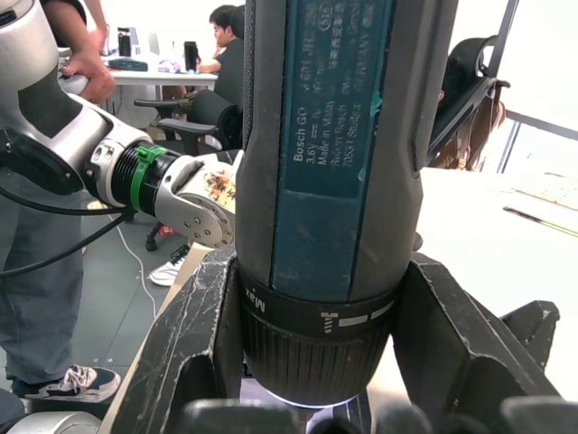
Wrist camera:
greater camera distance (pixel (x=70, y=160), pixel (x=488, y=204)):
Pixel (x=488, y=204).
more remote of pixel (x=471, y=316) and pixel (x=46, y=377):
Pixel (x=46, y=377).
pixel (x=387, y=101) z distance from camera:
5.6 cm.
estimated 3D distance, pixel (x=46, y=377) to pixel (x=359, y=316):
103.5 cm.
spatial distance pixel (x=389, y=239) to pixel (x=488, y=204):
54.4 cm.
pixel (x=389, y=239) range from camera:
6.4 cm.
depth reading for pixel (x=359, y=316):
6.9 cm.
